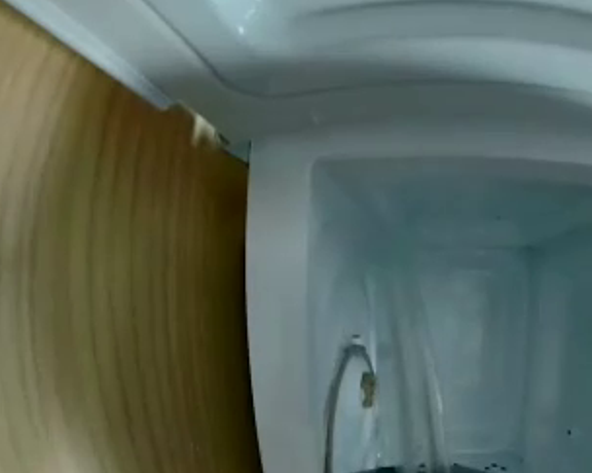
What depth does the camera see the point at (x=522, y=291) at? Roughly is fine.
~0.24 meters
What's the length of the vector from the point at (x=503, y=419) to the point at (x=304, y=454)? Roughly is fine.
~0.27 meters
distance from the point at (x=298, y=78) to the point at (x=287, y=181)? Roughly is fine.
~0.04 meters
Depth estimate for the point at (x=312, y=191), please. Roughly is fine.
~0.14 meters
Which is the closer of the two, the point at (x=503, y=419) or the point at (x=298, y=78)?
the point at (x=298, y=78)
